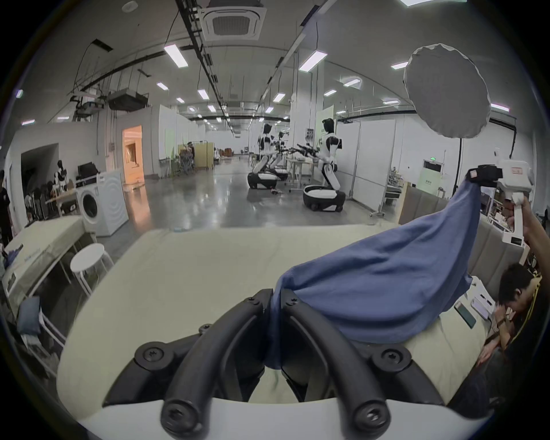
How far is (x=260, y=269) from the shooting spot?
2.130ft

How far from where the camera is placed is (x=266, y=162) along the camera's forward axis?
377.8 cm

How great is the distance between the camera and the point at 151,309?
0.39m

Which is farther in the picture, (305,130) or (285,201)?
(305,130)

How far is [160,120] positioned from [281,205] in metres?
6.31

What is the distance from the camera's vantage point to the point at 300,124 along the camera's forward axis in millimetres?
5344

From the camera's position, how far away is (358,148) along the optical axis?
3.07 metres

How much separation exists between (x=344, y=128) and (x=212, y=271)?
4274 mm

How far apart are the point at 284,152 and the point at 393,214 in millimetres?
3547

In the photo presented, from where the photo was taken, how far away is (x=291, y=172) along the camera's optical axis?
5.18 meters

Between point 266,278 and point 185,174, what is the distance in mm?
6752

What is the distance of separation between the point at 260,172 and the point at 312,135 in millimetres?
2983

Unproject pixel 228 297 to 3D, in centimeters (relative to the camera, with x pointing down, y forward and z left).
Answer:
(26.2, 50.0, 16.0)

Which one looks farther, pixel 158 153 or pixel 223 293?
pixel 158 153

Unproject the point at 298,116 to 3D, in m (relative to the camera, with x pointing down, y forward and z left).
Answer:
(-3.867, 5.225, -0.875)

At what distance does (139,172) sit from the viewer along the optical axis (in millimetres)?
5252

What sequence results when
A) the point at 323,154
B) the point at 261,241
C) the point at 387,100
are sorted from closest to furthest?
the point at 261,241 → the point at 323,154 → the point at 387,100

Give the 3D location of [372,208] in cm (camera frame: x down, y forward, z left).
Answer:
(-25.1, 286.0, -193.4)

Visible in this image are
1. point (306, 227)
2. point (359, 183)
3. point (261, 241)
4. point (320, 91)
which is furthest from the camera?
point (320, 91)

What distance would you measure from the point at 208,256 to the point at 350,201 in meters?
3.44

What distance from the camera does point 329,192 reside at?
2622 millimetres

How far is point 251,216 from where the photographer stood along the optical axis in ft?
8.02

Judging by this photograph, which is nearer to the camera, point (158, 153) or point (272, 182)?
point (272, 182)
